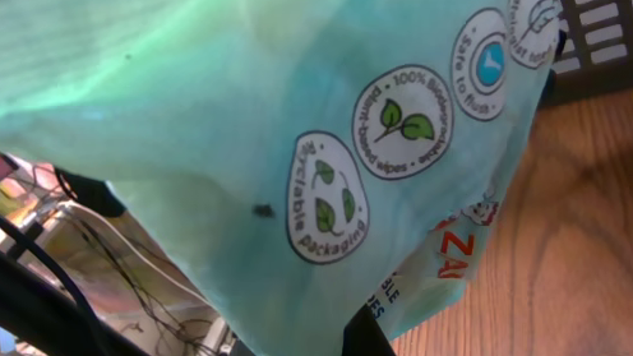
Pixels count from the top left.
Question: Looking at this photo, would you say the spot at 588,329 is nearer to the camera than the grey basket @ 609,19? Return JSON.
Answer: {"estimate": true}

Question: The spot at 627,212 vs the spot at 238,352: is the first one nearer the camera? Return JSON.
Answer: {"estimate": false}

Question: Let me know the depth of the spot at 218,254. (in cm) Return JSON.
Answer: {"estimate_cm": 6.2}

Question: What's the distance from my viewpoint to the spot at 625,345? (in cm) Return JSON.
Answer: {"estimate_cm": 27.2}

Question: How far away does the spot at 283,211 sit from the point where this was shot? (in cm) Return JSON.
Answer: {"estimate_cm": 6.9}

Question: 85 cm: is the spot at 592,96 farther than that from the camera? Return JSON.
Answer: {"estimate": false}

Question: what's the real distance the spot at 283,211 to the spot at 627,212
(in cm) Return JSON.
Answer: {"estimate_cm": 36.2}

